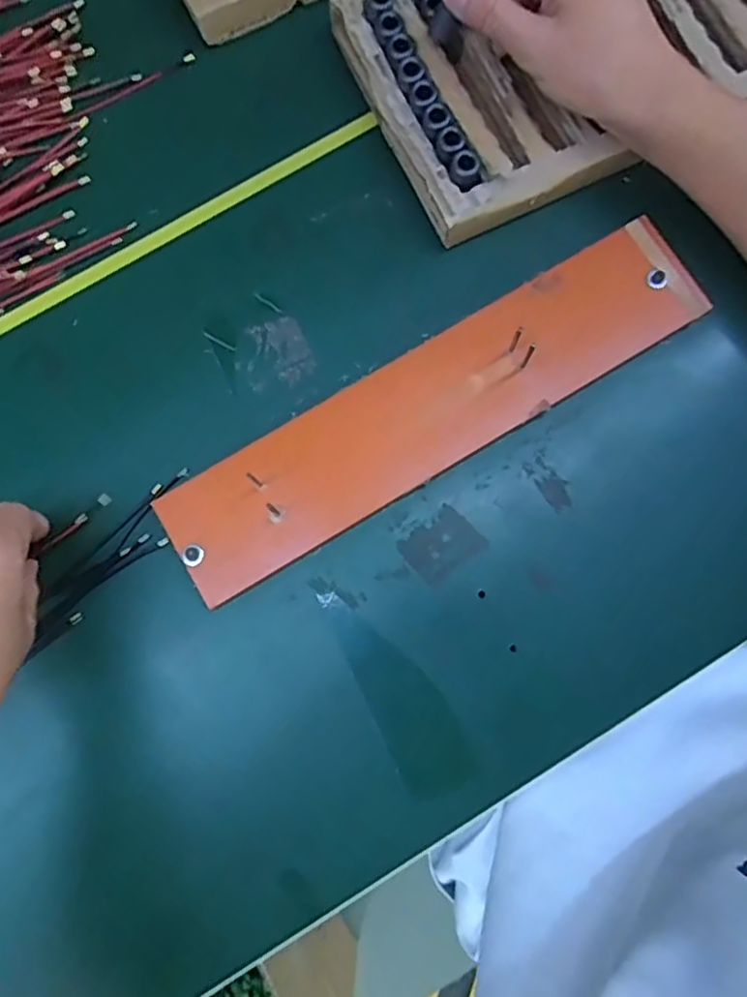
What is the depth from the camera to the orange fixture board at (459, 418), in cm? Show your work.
Edge pixels: (179, 560), (681, 263)
Actual span parallel to the image plane ≈ 34.1 cm
Span in the image = sqrt((681 - 179)^2 + (560 - 263)^2) = 583 px
Focal length ≈ 660 px
Depth = focal length * actual span / span in the image = 660 * 34.1 / 583 = 38.6 cm
